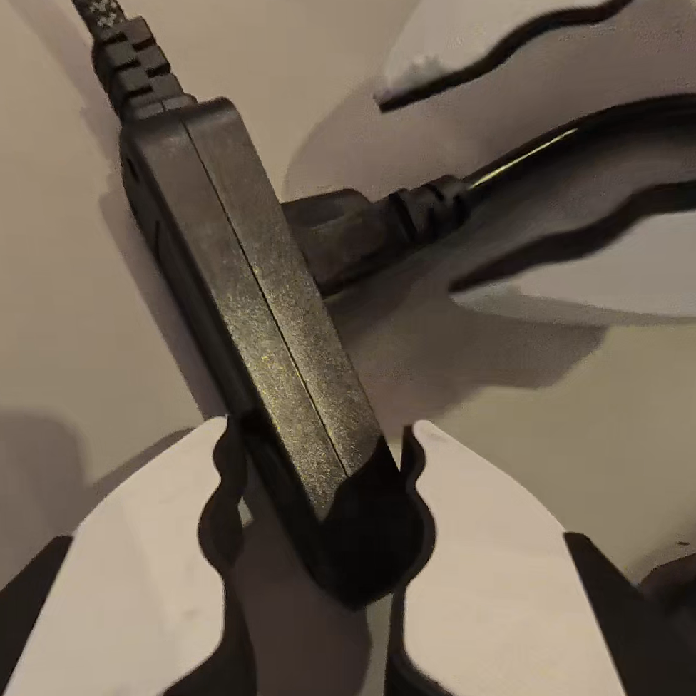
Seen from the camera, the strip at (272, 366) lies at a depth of 12.4cm.
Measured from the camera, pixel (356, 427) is 12.7cm away.
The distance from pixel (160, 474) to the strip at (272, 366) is 3.3cm.
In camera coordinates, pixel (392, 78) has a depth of 12.7cm.
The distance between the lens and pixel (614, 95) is 20.7cm.
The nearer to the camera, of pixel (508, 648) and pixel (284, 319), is pixel (508, 648).
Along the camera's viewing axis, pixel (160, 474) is 10.3cm out.
